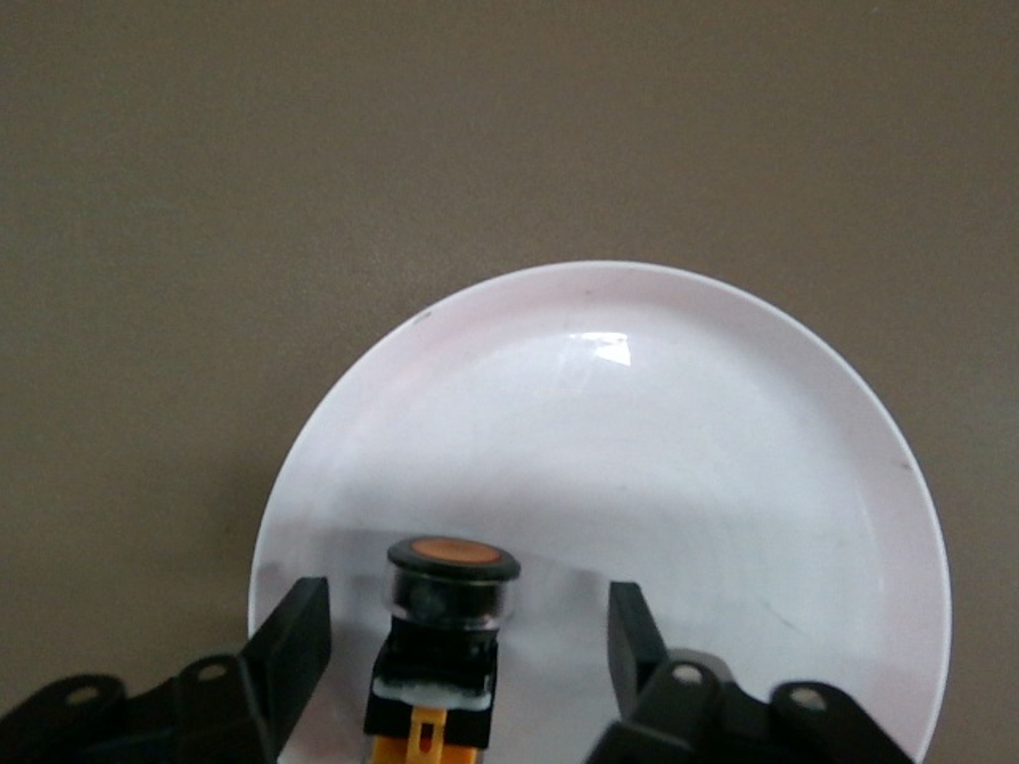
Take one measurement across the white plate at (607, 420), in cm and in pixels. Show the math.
Physical size ≈ 17.8 cm
Edge pixels: (266, 513), (933, 513)
Apparent size = 933 - 266 = 667 px
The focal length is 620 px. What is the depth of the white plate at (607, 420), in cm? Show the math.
Distance from the camera = focal length * physical size / apparent size = 620 * 17.8 / 667 = 16.5 cm
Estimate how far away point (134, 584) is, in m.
0.18
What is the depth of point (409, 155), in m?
0.18
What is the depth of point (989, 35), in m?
0.19
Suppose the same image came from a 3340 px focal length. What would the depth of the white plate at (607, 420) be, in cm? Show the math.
Distance from the camera = focal length * physical size / apparent size = 3340 * 17.8 / 667 = 89.1 cm
